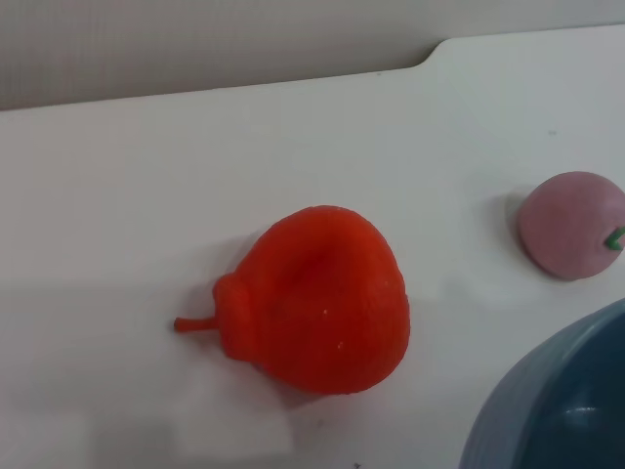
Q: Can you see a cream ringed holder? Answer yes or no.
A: No
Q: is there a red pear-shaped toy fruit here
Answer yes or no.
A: Yes
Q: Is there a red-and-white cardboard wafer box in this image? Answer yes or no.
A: No
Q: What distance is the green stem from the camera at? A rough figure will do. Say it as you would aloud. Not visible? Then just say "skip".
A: Three hundred fifty-one millimetres
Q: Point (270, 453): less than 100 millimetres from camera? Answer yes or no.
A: No
